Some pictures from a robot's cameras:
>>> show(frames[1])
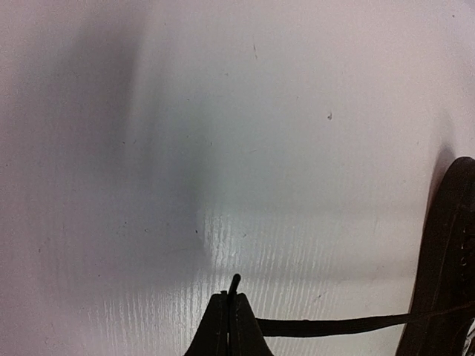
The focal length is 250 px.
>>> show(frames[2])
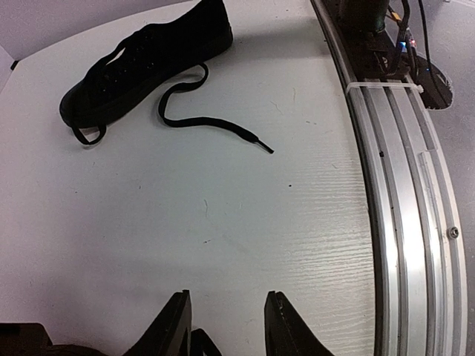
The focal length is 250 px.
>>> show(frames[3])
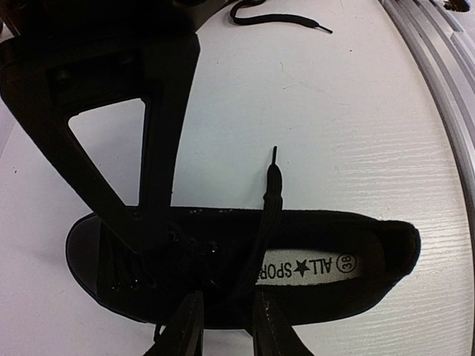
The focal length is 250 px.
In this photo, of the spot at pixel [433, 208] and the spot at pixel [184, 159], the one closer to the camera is the spot at pixel [433, 208].
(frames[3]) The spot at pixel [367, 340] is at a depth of 127 mm.
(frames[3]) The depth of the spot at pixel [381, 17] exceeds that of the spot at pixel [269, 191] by 49 mm.
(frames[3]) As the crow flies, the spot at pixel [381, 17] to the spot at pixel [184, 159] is 294 mm.
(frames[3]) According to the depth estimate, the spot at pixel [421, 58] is 195 mm from the camera.
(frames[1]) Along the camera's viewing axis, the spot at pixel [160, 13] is 116 mm out.
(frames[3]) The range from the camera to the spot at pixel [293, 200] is 184 mm.
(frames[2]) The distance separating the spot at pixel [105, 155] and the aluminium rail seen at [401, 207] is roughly 315 mm.
